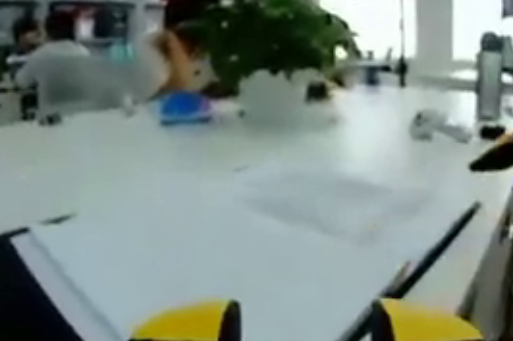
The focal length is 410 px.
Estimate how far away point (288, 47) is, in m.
0.825
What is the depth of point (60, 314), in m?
0.213
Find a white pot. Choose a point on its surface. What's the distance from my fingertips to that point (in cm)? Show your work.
Where the fingertips would meet: at (290, 290), depth ≈ 12.4 cm
White pot: at (272, 97), depth ≈ 89.9 cm
Ahead = object depth - fingertip depth = 89.9 - 12.4 = 77.5 cm
Right of the fingertips ≈ -5.3 cm
Down from the fingertips ≈ -12.9 cm
Straight-line distance = sqrt(ahead^2 + right^2 + down^2) = sqrt(77.5^2 + (-5.3)^2 + (-12.9)^2) = 78.7 cm
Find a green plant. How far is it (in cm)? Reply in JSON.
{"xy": [276, 29], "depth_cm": 81.2}
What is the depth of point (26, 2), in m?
4.165
